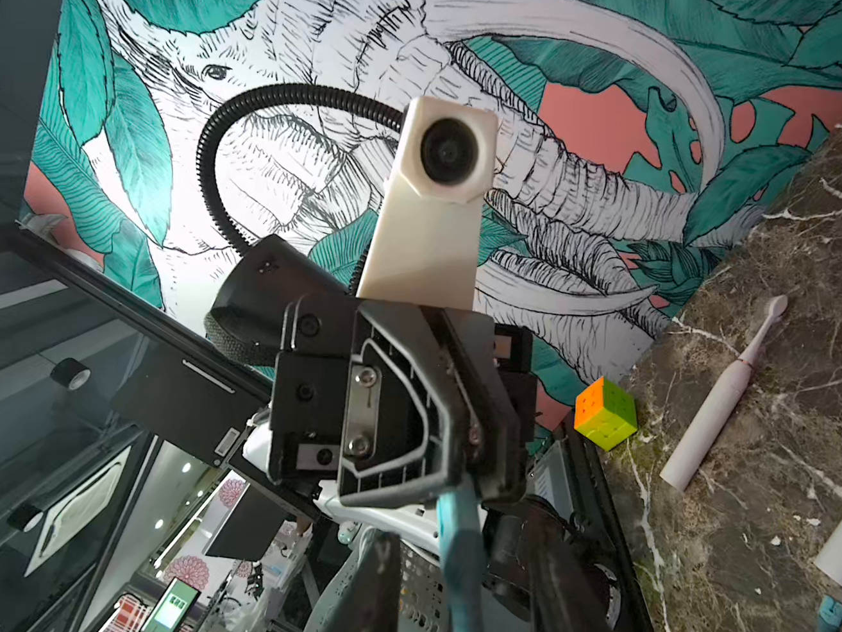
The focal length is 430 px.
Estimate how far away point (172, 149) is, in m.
0.629
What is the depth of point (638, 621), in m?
0.394
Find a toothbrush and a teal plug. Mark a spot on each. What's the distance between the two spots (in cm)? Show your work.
Toothbrush: at (721, 401), depth ≈ 42.3 cm
Teal plug: at (832, 609), depth ≈ 27.0 cm
Difference in the image plane ≈ 9.2 cm
Depth difference = 42.3 − 27.0 = 15.3 cm
Distance = √(difference in the image plane² + depth difference²) = √(9.2² + 15.3²) = 17.9 cm
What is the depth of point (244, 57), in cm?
58.1
